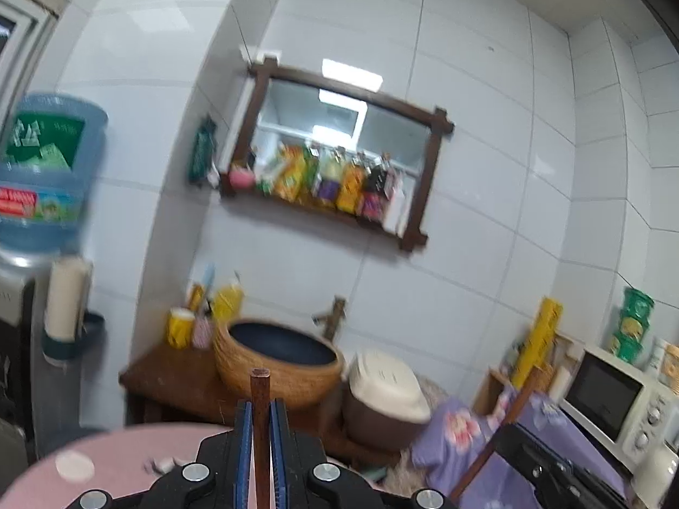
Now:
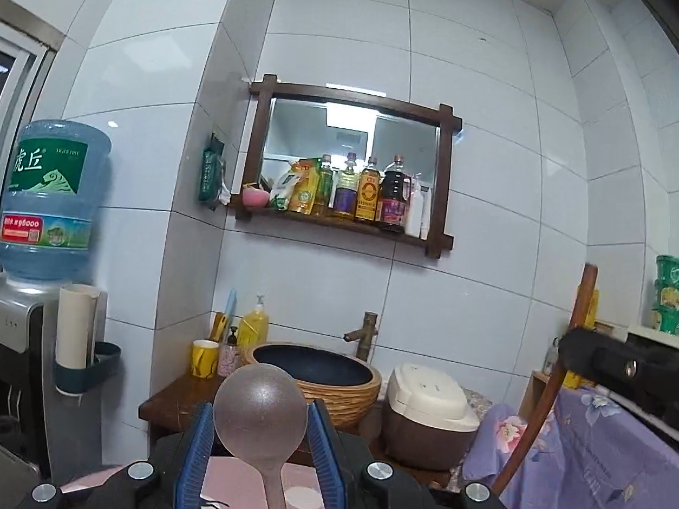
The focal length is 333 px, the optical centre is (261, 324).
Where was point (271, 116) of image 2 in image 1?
[266, 98]
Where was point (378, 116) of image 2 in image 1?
[370, 109]
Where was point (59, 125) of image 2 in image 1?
[59, 100]
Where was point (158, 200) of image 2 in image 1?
[150, 177]
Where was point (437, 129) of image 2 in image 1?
[427, 130]
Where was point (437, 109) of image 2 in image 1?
[431, 111]
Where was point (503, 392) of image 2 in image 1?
[458, 385]
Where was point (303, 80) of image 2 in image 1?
[302, 65]
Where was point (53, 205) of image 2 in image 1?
[48, 180]
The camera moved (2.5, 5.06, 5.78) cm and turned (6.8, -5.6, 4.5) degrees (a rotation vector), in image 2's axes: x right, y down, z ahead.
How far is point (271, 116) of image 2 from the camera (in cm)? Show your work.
Same point in image 1: (266, 98)
Lens distortion: too large to triangulate
Estimated depth ≈ 103.4 cm
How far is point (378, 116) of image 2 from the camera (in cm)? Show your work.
Same point in image 1: (370, 109)
Lens distortion: too large to triangulate
Estimated depth ≈ 95.6 cm
